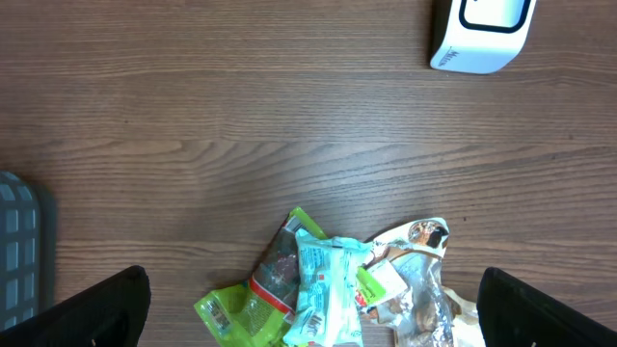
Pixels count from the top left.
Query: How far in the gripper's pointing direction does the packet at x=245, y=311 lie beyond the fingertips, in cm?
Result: 16.5cm
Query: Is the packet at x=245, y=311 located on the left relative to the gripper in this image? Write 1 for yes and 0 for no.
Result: 1
